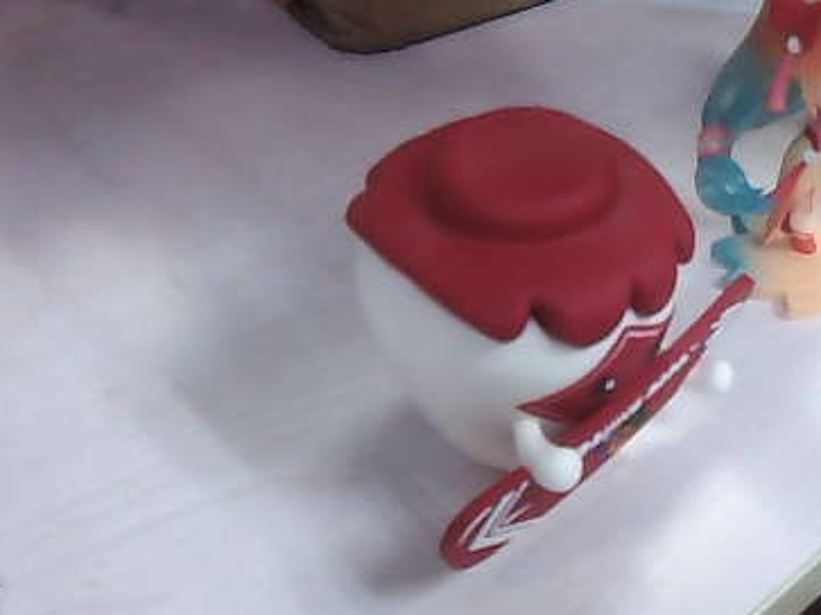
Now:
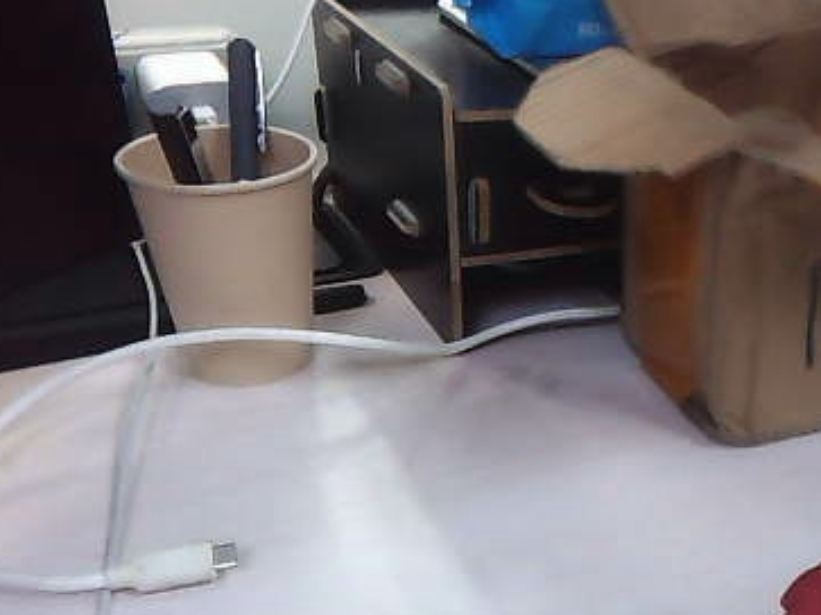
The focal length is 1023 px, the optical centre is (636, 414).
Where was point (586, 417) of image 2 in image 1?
[166, 36]
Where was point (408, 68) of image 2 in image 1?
out of view
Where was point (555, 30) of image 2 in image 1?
out of view
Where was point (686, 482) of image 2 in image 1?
[299, 101]
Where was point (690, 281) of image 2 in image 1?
out of view
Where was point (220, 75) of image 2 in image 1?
out of view
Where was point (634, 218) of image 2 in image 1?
out of view
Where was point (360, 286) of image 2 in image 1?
out of view
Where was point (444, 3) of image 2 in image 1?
out of view
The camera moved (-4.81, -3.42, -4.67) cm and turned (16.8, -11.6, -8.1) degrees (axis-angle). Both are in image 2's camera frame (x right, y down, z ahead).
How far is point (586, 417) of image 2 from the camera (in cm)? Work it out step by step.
Same point in image 1: (166, 36)
Lens distortion: small
Without the rotation = (166, 36) rotated by (-16.8, 11.6, 8.1) degrees = (450, 324)
Disparity in x = 450 − 586 = -136 px
Pixels from centre = 450 − 636 = -186 px
Depth = (focal length × move right − pixels from centre × move ahead) / disparity = (1023 × (-4.81) − (-186) × (-4.67)) / (-136) = (-4920.63 − 868.62) / (-136) = -5789.25 / (-136) = 42.6 cm
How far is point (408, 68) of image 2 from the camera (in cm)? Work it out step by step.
Same point in image 1: out of view, so can't triangulate
Estimated depth ≈ 44.0 cm
